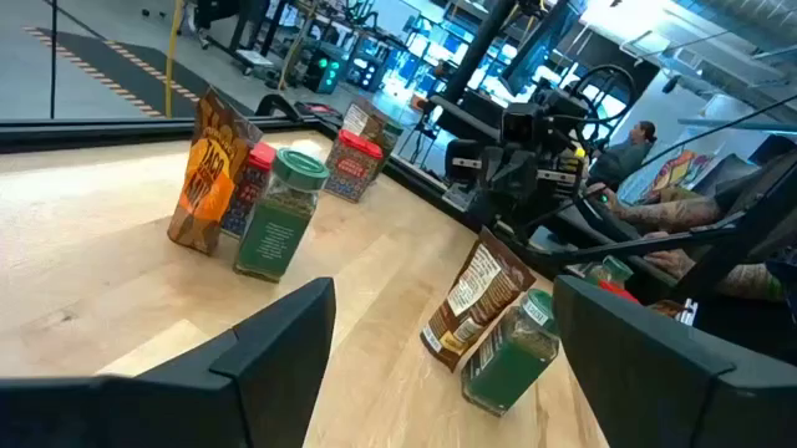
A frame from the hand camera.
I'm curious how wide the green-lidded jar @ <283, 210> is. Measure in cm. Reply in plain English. The real width of the green-lidded jar @ <283, 210> is roughly 4.1 centimeters.
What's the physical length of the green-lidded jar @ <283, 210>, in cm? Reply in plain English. The real-world length of the green-lidded jar @ <283, 210> comes to approximately 10.7 centimeters.
